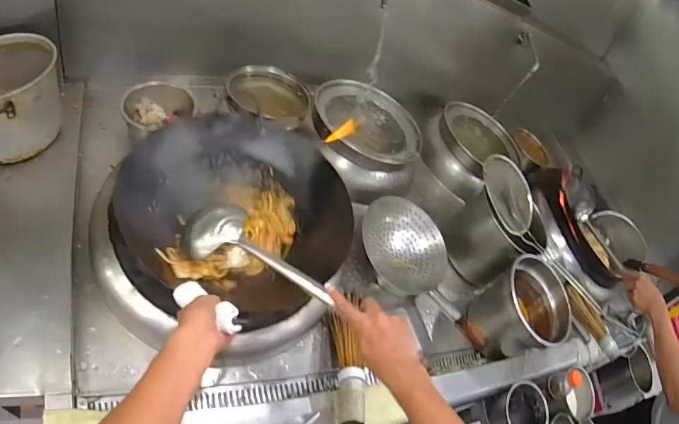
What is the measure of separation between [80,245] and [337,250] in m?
0.543

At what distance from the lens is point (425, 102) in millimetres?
1790

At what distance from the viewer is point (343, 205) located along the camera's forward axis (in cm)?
85.0

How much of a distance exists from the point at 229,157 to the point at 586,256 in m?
1.284

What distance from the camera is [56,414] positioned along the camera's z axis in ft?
1.825

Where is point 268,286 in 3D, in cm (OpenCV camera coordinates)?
(-13.2, 13.9, 79.3)

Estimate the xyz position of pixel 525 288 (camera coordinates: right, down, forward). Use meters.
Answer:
(0.514, 0.175, 1.089)

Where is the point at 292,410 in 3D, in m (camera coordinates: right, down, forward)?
(-0.075, 0.363, 0.739)

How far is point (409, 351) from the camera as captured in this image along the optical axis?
572 mm

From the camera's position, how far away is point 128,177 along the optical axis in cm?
69.7

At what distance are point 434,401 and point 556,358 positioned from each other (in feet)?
2.853

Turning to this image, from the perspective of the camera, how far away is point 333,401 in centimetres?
77.9

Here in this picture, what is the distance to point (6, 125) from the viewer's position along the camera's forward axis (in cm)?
73.4

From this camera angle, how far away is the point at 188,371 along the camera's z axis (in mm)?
459

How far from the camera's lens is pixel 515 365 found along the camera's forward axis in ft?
3.378

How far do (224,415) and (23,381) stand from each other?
390 mm
